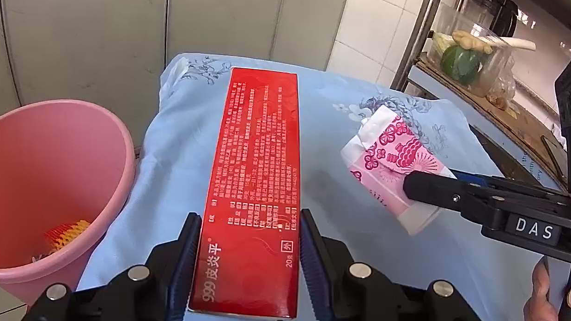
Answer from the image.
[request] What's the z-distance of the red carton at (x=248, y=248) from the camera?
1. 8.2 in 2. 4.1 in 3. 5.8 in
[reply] 2
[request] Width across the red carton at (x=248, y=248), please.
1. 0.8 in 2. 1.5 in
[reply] 2
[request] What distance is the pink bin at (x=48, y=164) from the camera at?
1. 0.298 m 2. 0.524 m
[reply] 1
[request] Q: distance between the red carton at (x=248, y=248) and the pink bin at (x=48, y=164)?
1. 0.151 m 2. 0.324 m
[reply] 2
